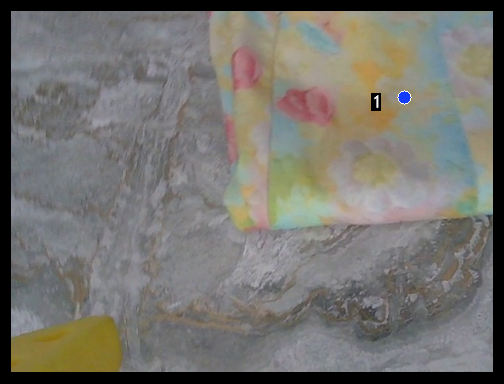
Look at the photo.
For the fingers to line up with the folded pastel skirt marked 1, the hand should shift 5.5 cm to the right.
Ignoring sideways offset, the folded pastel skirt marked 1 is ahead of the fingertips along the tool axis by 15.1 cm.
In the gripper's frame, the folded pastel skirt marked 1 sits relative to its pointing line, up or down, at 2.4 cm up.
